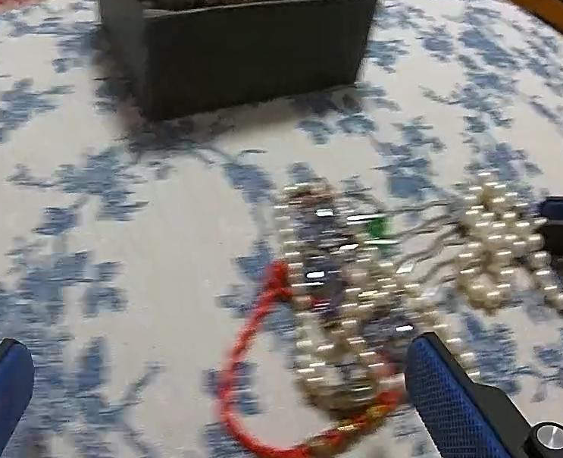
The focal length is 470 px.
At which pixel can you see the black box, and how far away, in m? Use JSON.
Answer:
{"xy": [259, 58], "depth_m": 0.214}

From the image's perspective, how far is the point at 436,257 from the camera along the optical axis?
187mm

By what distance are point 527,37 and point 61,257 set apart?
0.436m

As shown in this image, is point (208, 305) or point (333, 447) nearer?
point (333, 447)

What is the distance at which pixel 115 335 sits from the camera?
14.4cm

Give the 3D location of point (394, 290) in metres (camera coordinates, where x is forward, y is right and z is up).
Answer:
(0.156, 0.039, -0.021)

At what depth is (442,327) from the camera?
164 millimetres

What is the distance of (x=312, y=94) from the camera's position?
249 mm

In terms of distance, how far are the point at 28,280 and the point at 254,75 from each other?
0.467ft

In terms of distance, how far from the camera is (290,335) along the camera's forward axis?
0.154 meters

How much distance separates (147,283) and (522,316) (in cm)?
14.9

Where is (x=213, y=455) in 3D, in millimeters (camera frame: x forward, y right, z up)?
(125, -18, -67)

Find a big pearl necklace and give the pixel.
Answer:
[502,240]

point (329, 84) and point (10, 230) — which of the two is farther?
point (329, 84)

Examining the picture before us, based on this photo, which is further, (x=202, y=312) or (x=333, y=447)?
(x=202, y=312)

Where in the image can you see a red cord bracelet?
(259,377)

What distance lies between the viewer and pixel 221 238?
0.579 feet

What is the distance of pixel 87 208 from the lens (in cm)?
17.5

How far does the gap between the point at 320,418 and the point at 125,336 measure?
0.068m

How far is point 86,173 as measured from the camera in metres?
0.188
